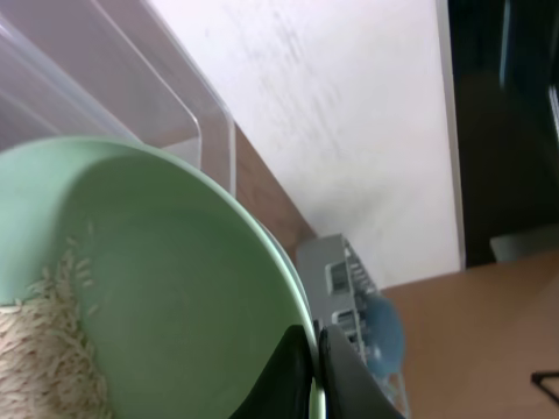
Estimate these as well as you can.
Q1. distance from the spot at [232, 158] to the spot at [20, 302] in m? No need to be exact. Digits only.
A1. 0.23

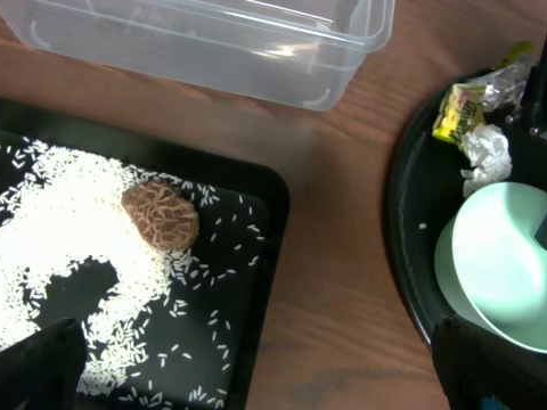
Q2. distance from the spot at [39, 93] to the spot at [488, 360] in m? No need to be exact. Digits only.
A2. 0.36

